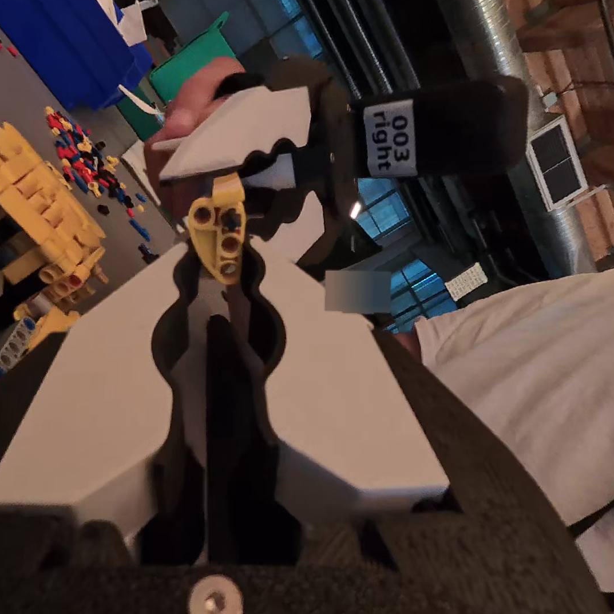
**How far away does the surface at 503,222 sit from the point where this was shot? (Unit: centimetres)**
539.1 centimetres.

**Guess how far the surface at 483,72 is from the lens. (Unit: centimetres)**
372.0 centimetres.

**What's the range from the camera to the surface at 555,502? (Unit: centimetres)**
33.8 centimetres.

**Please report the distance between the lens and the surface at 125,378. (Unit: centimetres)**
7.9 centimetres.

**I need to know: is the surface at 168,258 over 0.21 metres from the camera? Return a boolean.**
False

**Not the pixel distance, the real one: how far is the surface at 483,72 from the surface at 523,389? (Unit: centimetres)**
397.2 centimetres.

